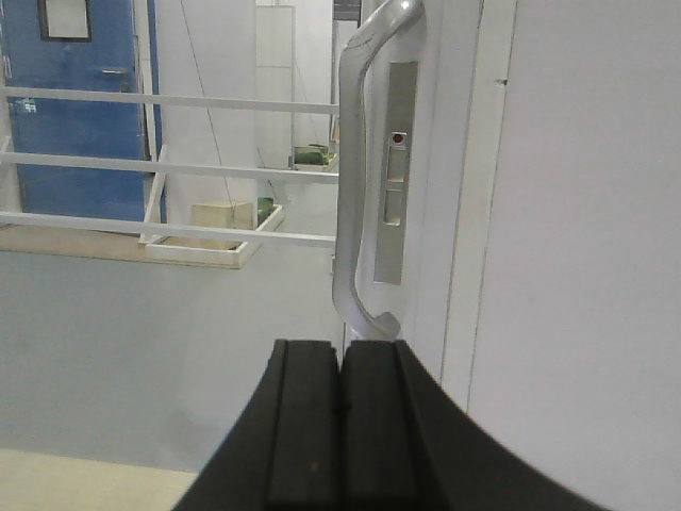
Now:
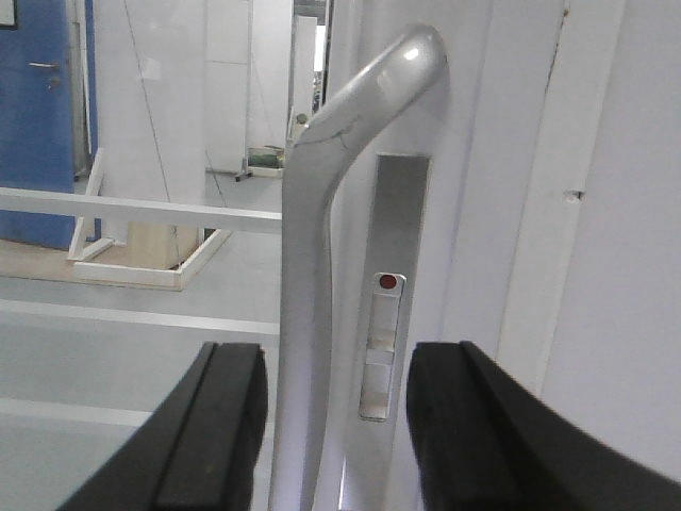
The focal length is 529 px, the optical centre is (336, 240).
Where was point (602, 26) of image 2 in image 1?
out of view
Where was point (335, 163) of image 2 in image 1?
[365, 58]
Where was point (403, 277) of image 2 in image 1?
[406, 134]
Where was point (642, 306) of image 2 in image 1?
[546, 148]
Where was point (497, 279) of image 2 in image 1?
[459, 134]
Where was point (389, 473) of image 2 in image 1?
[402, 255]
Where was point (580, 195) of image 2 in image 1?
[505, 82]
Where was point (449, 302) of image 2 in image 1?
[433, 150]
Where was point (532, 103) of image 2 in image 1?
[473, 28]
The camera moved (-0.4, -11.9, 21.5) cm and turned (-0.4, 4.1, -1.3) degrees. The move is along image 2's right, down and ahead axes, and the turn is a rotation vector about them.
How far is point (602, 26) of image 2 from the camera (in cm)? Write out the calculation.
Match in image 1: out of view, so can't triangulate
Estimated depth: about 24.6 cm
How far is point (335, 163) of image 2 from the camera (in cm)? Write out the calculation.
Match in image 1: (365, 58)
Lens distortion: small
Without the rotation = (365, 58) rotated by (0.4, -4.1, 1.3) degrees = (331, 54)
Disparity in y = 54 - 163 = -109 px
Pixels from centre = 54 - 240 = -186 px
Depth = (focal length * move down - pixels from centre * move ahead) / disparity = (529 * (-11.9) - (-186) * 21.5) / (-109) = (-6295.1 - (-3999)) / (-109) = -2296.1 / (-109) = 21.1 cm
